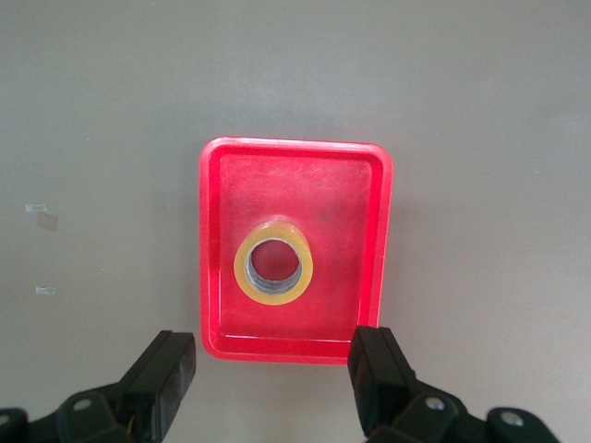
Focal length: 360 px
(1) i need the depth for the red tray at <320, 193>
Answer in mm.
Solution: Approximately 523 millimetres.
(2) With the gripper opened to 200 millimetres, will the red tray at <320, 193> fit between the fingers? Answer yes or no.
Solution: No.
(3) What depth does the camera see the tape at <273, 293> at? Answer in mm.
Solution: Approximately 508 millimetres.
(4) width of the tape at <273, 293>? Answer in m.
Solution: Approximately 0.108 metres.
